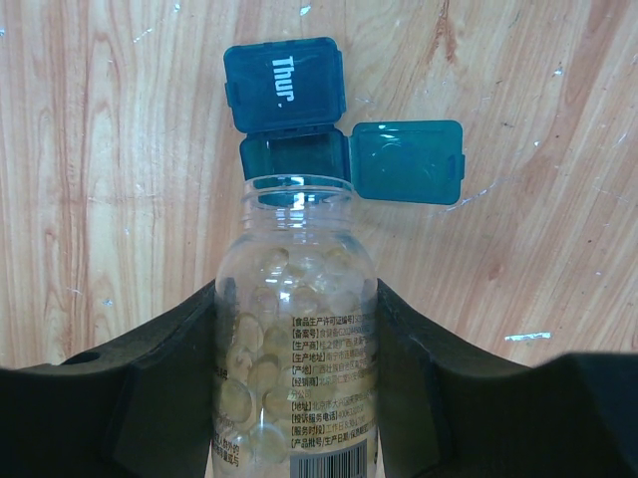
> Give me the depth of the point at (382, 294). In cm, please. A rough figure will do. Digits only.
12
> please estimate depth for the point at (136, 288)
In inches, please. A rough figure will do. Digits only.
7
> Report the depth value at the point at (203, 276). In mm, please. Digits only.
180
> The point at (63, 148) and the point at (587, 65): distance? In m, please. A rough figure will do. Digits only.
0.22
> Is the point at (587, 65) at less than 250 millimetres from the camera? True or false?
True
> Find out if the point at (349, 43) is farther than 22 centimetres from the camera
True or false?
False
